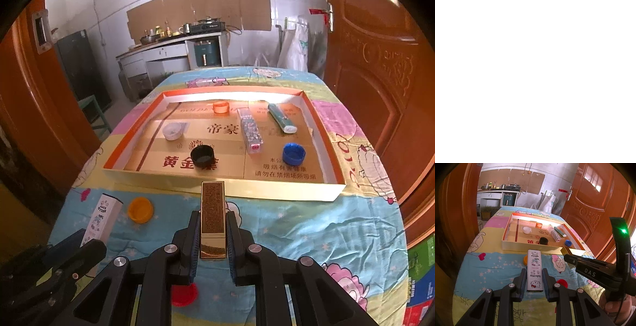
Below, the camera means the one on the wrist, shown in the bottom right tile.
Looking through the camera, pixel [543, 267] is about 19.8 cm away.
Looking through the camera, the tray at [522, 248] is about 20.7 cm away.
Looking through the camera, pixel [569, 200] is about 82.2 cm away.
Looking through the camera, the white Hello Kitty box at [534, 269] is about 12.2 cm away.
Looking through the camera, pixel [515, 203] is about 137.7 cm away.
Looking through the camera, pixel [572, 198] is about 75.8 cm away.
